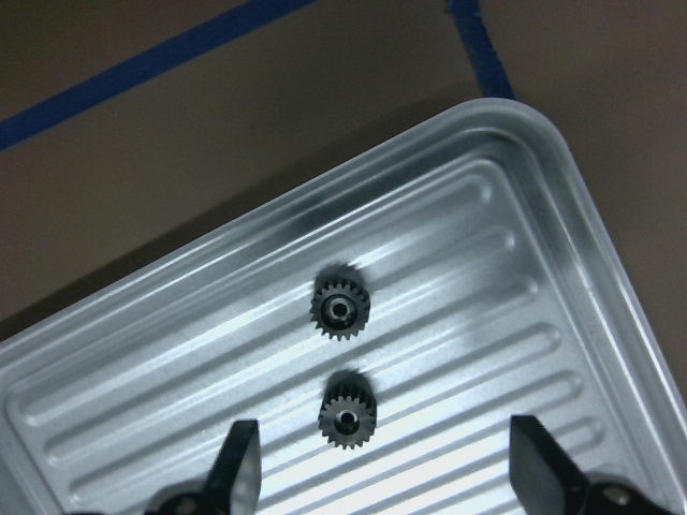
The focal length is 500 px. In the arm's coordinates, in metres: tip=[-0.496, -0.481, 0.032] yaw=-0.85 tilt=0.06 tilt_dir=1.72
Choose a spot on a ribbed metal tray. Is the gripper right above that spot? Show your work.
Ribbed metal tray: at (505, 204)
Where the gripper would land: (381, 404)
Error right in the picture ≈ 0.046 m
Error up in the picture ≈ 0.074 m
Picture right, in the arm's axes = (cos(yaw), sin(yaw)) = (cos(-0.85), sin(-0.85)) = (0.660, -0.751)
Picture up, in the arm's axes = (-sin(yaw), cos(yaw)) = (0.751, 0.660)
Move = error right × picture right + error up × picture up = 0.046 × (0.660, -0.751) + 0.074 × (0.751, 0.660) = (0.086, 0.014) m
Target = tip + move = (-0.496, -0.481) + (0.086, 0.014) = (-0.410, -0.467) m
Length of the move = √(0.086² + 0.014²) = 0.087 m
Lined up (within 0.02 m)? 0.087 ≥ 0.02, so no
